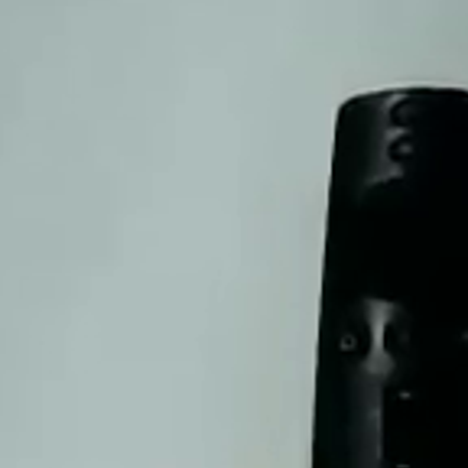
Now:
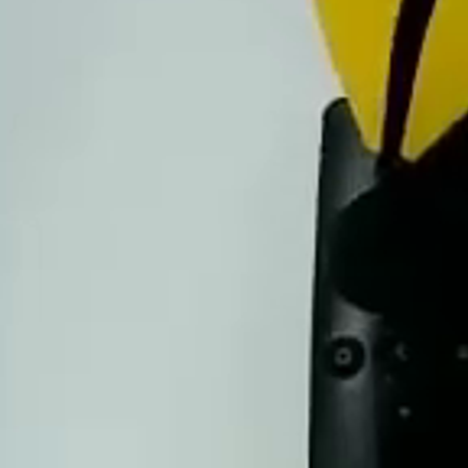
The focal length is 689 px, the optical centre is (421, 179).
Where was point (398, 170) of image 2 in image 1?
moved
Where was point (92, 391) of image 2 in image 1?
[179, 425]
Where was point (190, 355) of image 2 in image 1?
[288, 394]
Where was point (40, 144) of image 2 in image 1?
[123, 157]
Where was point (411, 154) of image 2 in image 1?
moved
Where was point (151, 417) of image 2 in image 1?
[244, 456]
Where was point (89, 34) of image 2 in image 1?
[175, 44]
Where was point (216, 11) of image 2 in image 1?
[312, 30]
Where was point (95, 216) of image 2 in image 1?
[185, 239]
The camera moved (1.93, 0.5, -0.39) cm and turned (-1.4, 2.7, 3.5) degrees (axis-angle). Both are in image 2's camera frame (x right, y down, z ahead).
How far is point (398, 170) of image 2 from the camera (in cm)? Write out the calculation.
In image 1: it moved, so can't triangulate
Depth ~ 15.5 cm
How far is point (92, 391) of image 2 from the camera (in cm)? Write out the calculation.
In image 1: (179, 425)
Lens distortion: too large to triangulate
Depth ~ 13.9 cm
